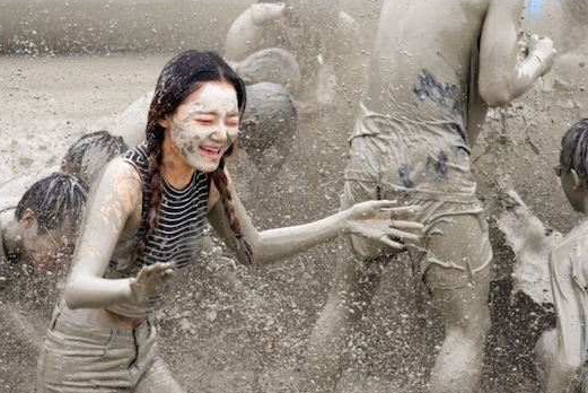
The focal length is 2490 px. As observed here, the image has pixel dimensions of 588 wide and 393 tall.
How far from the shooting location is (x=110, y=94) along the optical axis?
56.4ft

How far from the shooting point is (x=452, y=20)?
8.72 metres

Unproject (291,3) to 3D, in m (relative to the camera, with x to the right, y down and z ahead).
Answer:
(-0.01, -1.03, 13.27)

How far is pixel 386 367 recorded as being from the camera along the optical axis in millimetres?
10615

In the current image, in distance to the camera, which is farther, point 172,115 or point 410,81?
point 410,81

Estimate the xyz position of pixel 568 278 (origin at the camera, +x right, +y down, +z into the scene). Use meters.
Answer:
(0.93, 0.28, 8.40)

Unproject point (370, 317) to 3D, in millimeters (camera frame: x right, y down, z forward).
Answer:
(329, 520, 10654)

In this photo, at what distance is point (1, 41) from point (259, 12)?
5364 millimetres

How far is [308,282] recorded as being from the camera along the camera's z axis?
36.4 feet

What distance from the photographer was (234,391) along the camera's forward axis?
1031 centimetres

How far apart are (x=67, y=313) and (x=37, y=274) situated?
240 centimetres

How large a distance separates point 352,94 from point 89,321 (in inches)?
228

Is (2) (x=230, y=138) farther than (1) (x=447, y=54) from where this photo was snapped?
No

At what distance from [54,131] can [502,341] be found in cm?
581

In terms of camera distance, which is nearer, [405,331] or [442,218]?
[442,218]

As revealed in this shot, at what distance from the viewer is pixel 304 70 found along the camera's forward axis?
13.1 m

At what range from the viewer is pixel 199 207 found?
23.7 ft

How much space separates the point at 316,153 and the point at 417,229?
4.12m

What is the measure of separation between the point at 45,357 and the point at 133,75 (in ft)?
34.1

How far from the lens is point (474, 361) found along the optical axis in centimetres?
889

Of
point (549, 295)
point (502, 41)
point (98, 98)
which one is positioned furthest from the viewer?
point (98, 98)

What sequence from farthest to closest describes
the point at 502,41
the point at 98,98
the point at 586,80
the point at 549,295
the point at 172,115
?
the point at 98,98
the point at 586,80
the point at 549,295
the point at 502,41
the point at 172,115

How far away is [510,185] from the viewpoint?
450 inches
